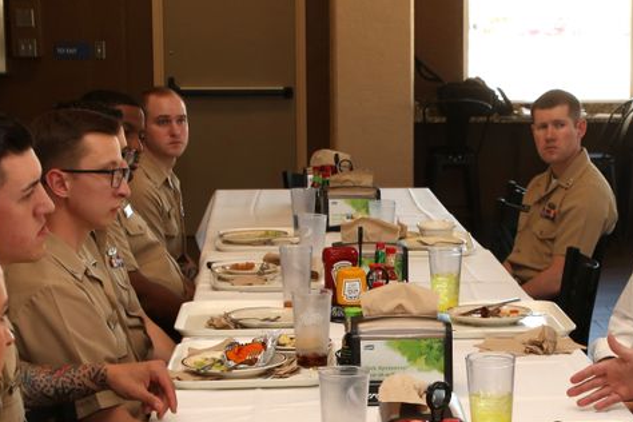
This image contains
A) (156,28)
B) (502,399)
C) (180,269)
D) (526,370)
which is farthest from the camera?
(156,28)

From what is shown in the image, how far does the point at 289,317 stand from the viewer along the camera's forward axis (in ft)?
11.7

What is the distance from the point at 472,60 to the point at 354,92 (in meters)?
1.90

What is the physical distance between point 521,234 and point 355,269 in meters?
2.08

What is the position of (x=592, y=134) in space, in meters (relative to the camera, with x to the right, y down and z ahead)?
(2.21, -0.62, 10.60)

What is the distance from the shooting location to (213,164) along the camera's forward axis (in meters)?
10.1

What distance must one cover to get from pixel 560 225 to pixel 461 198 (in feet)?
19.1

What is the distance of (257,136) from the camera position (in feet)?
33.1

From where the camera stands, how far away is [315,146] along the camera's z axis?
10.1 m

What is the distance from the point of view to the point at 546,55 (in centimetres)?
1090

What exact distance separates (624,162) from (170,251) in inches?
207

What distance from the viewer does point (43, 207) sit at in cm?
269

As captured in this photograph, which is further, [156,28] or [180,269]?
[156,28]

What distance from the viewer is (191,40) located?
9.99 m

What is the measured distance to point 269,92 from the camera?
10.0 metres

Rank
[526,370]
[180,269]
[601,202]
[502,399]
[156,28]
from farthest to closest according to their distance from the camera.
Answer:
[156,28] → [180,269] → [601,202] → [526,370] → [502,399]

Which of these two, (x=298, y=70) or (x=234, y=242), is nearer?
(x=234, y=242)

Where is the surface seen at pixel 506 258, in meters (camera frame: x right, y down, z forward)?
(0.77, 0.19, 5.38)

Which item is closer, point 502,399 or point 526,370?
point 502,399

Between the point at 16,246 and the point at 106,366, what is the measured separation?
0.32 m

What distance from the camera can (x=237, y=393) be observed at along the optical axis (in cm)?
281

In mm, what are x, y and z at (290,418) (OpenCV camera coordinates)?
(-50, 400, 2576)

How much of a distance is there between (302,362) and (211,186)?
7241mm
